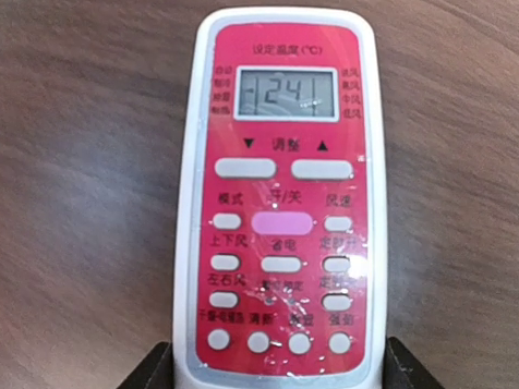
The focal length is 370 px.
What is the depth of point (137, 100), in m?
0.12
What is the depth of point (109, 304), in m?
0.10
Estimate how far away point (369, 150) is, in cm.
9.2
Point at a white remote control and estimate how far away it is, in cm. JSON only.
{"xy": [280, 302], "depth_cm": 8.2}
